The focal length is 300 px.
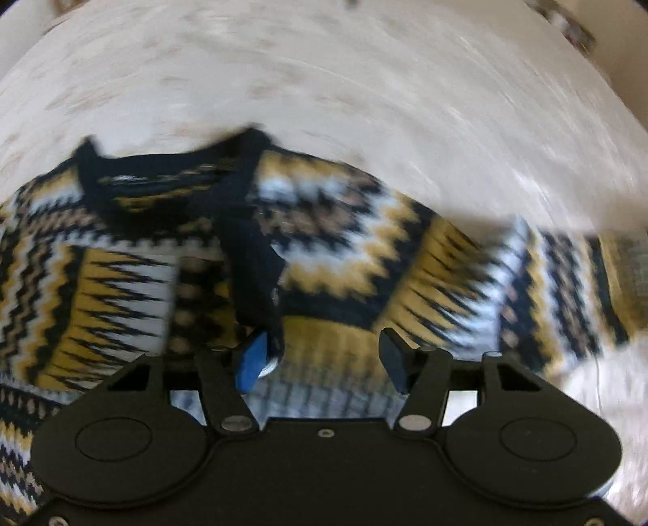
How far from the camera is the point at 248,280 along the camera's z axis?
136mm

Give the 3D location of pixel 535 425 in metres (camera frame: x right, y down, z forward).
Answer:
(0.045, 0.034, 0.047)

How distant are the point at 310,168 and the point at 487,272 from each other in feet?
0.46

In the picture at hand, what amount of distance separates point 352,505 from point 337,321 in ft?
0.45

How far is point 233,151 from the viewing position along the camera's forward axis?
0.653 feet

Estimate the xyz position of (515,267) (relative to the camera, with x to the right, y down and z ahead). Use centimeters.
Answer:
(13.7, -0.1, 19.0)

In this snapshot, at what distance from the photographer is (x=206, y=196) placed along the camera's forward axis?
0.603 ft

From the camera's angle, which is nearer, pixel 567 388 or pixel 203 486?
pixel 203 486

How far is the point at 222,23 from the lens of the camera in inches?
10.88

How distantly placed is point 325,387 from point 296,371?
1.8 cm

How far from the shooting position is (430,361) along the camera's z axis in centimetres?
8.7

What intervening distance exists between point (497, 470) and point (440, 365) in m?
0.04

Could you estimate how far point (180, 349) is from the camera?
0.501ft

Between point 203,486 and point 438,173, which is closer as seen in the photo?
point 203,486

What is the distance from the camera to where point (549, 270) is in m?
0.20

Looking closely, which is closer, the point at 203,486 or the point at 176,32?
the point at 203,486

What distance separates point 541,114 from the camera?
28.8 cm
